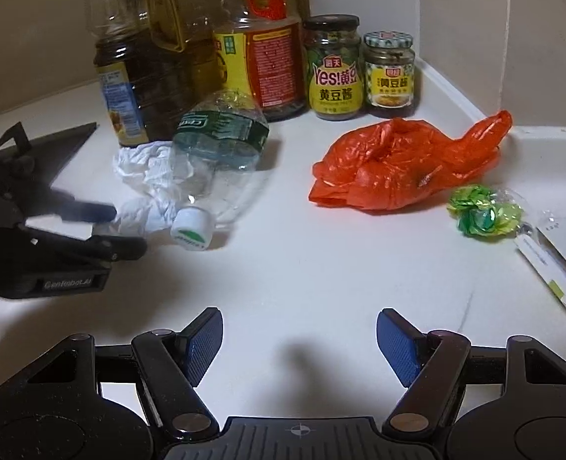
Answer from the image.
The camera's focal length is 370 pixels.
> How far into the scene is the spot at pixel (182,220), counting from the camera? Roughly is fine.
10 inches
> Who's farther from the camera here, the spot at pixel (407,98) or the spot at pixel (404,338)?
The spot at pixel (407,98)
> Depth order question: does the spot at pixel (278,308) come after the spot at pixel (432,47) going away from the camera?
Nope
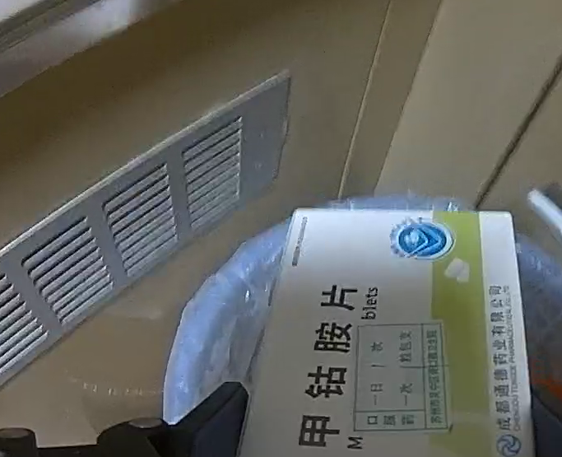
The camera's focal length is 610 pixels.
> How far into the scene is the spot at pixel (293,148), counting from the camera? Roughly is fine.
12 inches
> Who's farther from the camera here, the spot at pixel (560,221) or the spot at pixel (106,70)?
The spot at pixel (560,221)
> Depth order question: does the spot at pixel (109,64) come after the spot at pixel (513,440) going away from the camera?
Yep
